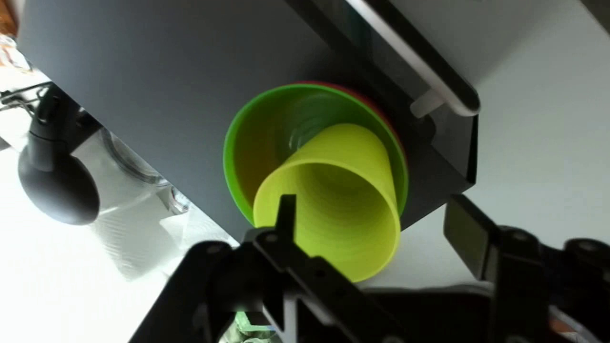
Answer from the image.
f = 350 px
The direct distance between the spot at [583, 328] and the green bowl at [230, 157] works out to 7.7 inches.
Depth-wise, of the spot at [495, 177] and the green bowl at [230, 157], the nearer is the green bowl at [230, 157].
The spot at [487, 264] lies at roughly 5.1 inches from the camera.
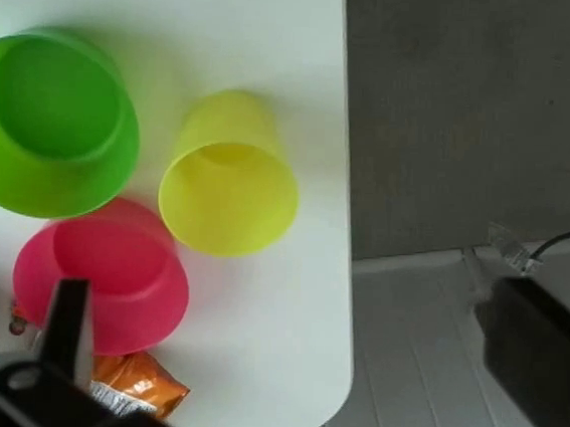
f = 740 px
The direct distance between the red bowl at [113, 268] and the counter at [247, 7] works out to 8.2 inches.
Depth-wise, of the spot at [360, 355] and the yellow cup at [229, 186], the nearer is the yellow cup at [229, 186].
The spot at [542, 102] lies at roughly 52.5 inches from the camera.
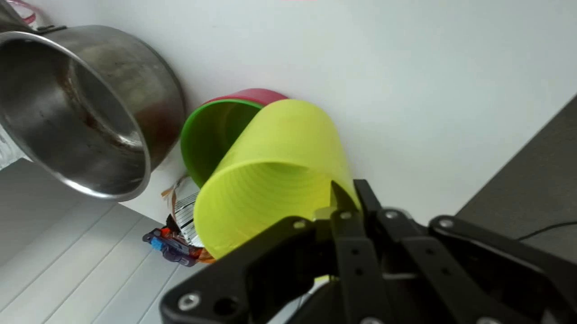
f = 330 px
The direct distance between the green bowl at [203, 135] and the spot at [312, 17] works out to 5.0 inches.
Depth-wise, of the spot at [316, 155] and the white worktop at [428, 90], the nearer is the spot at [316, 155].
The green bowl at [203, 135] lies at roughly 11.0 inches from the camera.
